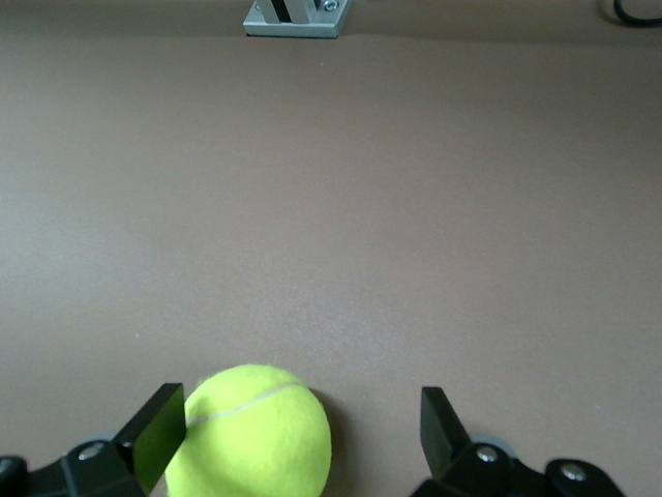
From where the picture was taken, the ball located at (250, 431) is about 13.8 cm away.
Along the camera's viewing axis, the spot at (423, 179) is 22.9 cm out.
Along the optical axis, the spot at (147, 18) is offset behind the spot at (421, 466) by 19.2 cm.
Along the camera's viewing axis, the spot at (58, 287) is 26.0 cm out.
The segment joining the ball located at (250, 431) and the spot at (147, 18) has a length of 38.4 cm.
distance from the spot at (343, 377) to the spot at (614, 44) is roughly 25.2 cm
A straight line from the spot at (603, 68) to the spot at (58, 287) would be 36.5 cm long.
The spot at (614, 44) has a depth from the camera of 23.9 cm.
